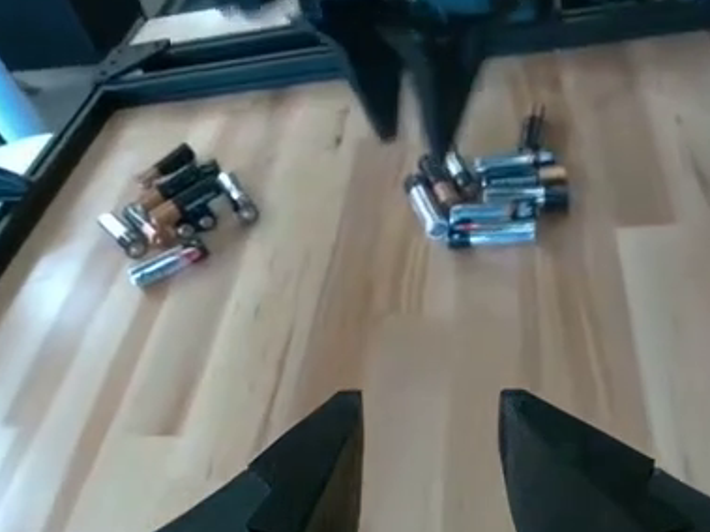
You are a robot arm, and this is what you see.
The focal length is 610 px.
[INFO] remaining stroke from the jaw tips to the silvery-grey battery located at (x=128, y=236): 30.0 cm
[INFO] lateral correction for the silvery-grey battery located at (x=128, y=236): left
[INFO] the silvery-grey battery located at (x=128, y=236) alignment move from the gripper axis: left by 18.3 cm, down by 3.4 cm
